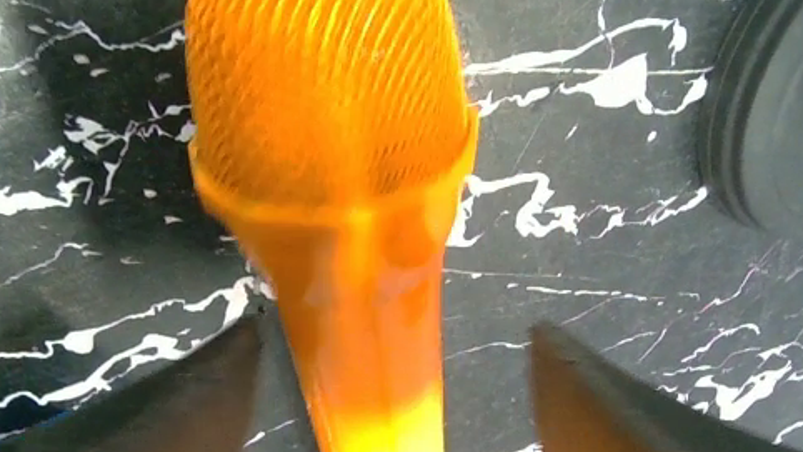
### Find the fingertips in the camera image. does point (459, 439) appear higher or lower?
lower

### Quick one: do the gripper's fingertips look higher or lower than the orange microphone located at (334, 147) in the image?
lower

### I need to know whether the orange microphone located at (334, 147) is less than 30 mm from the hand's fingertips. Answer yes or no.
no

